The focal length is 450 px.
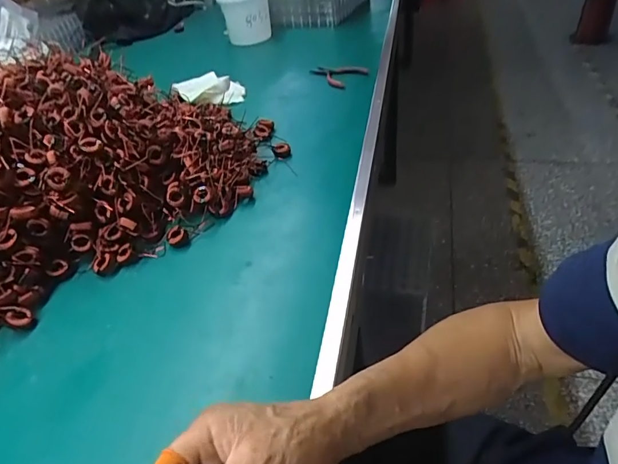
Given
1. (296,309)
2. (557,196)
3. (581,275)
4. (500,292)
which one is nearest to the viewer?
(581,275)

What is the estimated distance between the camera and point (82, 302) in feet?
1.665

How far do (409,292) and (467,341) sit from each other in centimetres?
69.0

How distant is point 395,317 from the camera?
1057 mm

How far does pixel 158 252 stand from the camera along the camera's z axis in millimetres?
545

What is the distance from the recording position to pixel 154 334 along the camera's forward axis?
0.453 m

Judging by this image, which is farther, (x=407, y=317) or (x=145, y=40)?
(x=145, y=40)

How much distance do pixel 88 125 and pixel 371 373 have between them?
0.453 m

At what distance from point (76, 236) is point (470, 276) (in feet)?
3.783

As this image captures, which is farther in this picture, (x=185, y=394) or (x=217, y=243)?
(x=217, y=243)

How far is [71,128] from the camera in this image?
0.550m

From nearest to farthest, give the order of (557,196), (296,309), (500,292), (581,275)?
(581,275) → (296,309) → (500,292) → (557,196)

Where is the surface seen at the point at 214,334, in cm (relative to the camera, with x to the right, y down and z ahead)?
(-9.4, 10.2, 44.9)

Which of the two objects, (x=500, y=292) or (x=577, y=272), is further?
(x=500, y=292)

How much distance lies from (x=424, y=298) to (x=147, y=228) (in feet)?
2.333

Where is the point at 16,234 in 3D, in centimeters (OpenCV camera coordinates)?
(-32.7, 0.3, 50.3)

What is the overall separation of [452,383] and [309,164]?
41.9 cm

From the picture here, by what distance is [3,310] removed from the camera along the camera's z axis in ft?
1.567

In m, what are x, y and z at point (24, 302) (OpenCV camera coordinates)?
(-0.316, 0.078, 0.499)

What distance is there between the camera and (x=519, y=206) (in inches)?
64.00

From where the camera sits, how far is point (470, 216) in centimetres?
160.5

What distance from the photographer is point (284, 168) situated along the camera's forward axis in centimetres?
65.1

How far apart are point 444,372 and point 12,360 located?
419 mm
